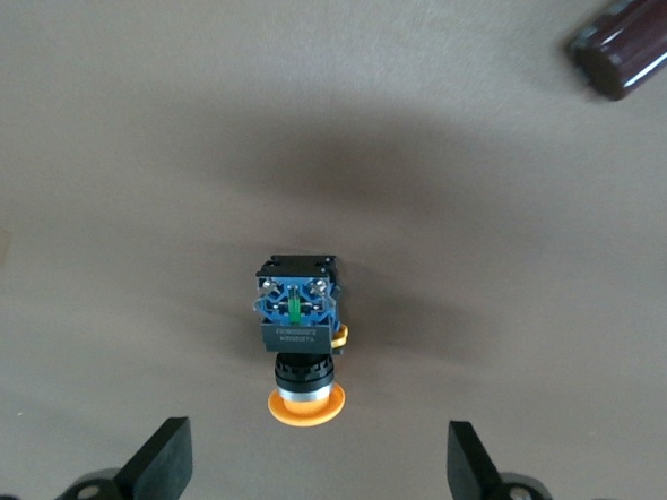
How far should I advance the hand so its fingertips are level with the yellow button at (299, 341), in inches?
1.6 in
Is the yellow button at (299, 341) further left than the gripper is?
yes
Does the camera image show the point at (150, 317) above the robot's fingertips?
yes
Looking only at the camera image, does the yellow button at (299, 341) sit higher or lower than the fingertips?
higher
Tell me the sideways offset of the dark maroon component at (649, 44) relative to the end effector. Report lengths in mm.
113 mm right
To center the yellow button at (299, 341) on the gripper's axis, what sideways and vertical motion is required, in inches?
0.5 in left, 0.9 in up
